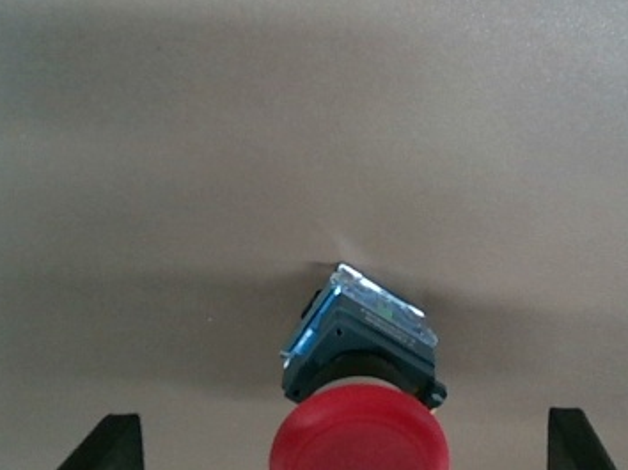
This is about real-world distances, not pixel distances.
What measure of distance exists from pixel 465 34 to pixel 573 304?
92 millimetres

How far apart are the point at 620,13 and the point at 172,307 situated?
16.2 cm

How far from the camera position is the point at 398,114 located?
20.0cm

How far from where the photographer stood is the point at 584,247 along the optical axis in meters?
0.209

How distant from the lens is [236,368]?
227 millimetres

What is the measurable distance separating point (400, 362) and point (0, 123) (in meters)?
0.134

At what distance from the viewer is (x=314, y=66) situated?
0.197m

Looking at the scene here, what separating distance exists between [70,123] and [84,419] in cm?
9.6

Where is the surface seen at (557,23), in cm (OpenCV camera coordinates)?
(7.1, -6.1, 18.9)

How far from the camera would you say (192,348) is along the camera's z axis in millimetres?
226

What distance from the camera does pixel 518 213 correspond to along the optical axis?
207 millimetres

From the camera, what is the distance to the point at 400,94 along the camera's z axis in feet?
0.650

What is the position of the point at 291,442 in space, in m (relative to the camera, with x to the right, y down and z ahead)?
(-0.004, 0.042, 0.148)

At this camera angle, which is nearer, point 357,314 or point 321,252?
point 357,314

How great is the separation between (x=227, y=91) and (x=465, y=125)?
0.071 m

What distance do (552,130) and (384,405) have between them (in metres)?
0.102

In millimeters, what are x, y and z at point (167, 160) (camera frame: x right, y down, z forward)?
(-43, -22, 208)

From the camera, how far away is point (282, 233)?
0.699 feet

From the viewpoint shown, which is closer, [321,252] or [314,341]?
[314,341]

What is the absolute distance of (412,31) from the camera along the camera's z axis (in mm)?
192
